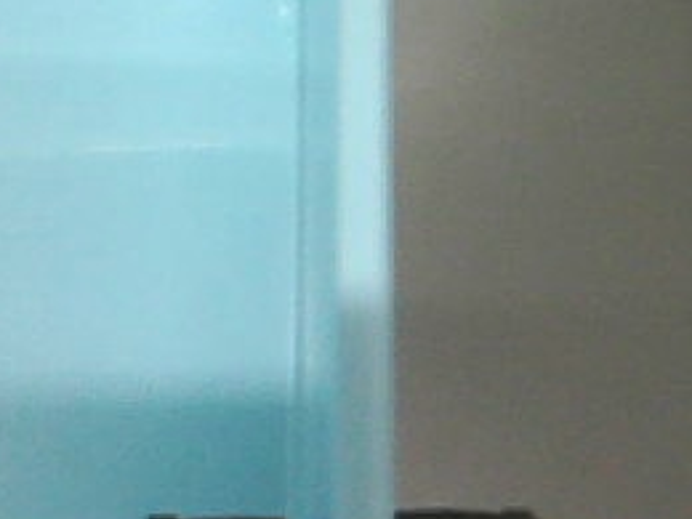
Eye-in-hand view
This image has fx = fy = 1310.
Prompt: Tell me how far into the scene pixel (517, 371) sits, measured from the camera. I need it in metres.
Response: Around 1.51m

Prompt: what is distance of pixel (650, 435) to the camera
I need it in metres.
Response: Around 1.43m

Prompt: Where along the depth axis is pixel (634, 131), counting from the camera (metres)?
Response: Around 1.75m

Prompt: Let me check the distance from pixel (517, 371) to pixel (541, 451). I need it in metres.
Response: Around 0.11m

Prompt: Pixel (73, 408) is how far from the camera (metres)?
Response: Around 0.21m

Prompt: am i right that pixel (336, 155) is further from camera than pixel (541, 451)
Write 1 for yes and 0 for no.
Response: 0

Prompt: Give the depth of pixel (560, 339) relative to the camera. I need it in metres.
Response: Around 1.53m

